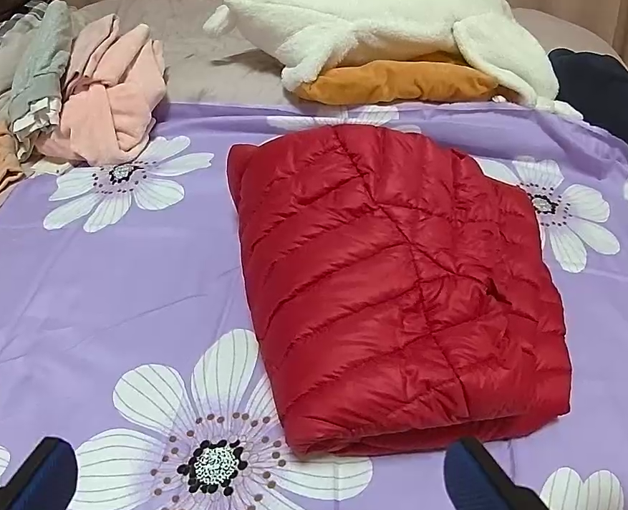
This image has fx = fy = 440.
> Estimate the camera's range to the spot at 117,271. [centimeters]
~46.6 centimeters
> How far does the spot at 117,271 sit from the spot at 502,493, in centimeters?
~46.8 centimeters
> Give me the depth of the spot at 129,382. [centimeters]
~35.9 centimeters
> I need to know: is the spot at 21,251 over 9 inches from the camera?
yep
